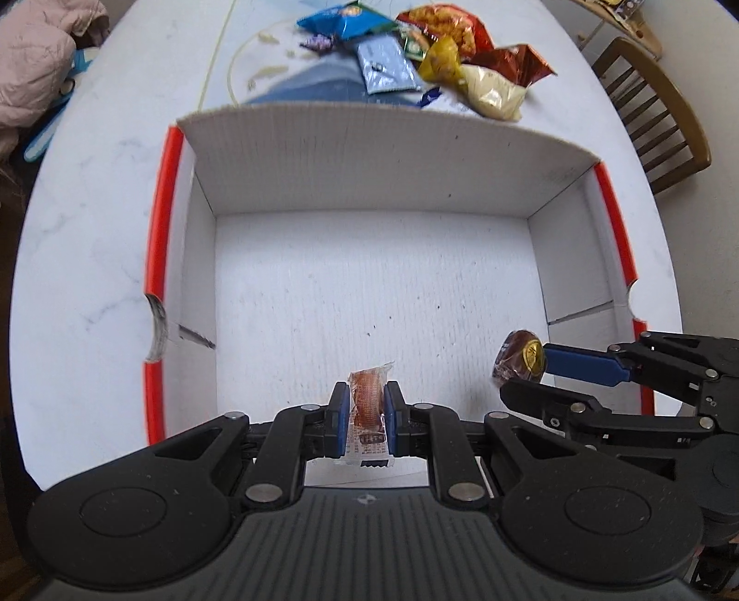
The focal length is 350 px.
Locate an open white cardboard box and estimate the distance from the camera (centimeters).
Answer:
(369, 175), 21.7 centimeters

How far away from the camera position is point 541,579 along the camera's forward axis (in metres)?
0.035

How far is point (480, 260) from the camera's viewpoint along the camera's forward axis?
0.893 ft

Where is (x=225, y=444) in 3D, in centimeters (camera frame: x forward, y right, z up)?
(7.8, -3.6, -3.5)

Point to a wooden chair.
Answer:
(660, 115)

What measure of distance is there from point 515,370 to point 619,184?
14.35 inches

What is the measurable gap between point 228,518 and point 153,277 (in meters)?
0.111

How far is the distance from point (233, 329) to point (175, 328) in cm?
8.8

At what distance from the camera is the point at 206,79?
0.878 feet

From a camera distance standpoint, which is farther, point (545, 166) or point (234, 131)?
point (545, 166)

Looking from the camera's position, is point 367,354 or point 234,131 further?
point 367,354

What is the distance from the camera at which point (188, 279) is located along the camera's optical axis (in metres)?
0.170

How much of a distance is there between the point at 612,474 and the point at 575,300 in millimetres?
218

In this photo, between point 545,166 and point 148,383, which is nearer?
point 148,383

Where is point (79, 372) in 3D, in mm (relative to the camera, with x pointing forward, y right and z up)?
(196, -222, -50)

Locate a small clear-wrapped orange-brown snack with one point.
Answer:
(366,393)

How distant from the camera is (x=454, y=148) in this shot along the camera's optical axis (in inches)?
7.67

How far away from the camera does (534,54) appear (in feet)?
0.918

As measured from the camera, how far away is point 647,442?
0.302ft

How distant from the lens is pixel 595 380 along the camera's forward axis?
0.516ft
